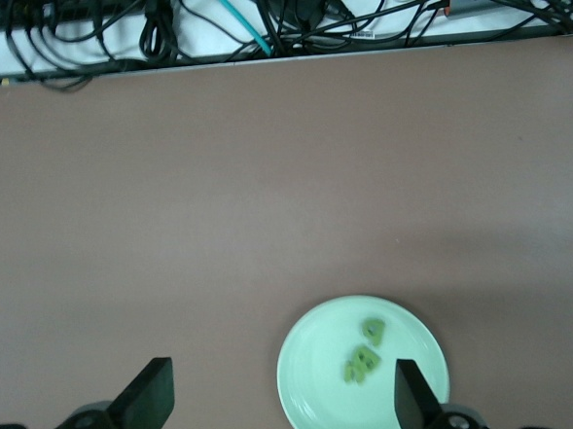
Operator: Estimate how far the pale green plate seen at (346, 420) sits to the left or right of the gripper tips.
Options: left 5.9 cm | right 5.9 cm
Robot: right 5.9 cm
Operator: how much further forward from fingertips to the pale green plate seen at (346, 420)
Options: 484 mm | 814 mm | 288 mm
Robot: 288 mm
